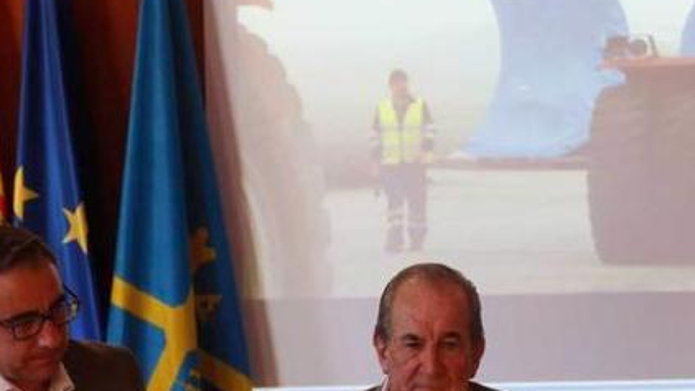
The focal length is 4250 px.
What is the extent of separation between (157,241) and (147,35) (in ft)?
1.85

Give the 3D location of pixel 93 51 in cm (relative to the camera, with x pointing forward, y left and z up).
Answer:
(1214, 72, 41)

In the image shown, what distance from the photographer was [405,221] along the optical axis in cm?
1191

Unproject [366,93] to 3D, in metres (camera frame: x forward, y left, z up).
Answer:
(11.94, -0.05, 0.29)

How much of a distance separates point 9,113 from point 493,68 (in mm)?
1389

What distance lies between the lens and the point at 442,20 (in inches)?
469

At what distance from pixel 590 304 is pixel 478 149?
54 cm

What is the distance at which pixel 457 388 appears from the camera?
932cm

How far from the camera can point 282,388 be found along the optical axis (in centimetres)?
1191

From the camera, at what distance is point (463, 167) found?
39.1ft

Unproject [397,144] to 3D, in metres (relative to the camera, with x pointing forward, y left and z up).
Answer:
(11.92, -0.14, 0.14)

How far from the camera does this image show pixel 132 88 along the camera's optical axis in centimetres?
1179

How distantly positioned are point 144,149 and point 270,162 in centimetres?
45

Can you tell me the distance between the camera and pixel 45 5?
11.7 metres

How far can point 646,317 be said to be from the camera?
38.4 feet

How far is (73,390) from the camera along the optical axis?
905 cm

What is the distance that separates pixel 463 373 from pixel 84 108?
115 inches

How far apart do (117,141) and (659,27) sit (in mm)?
1604
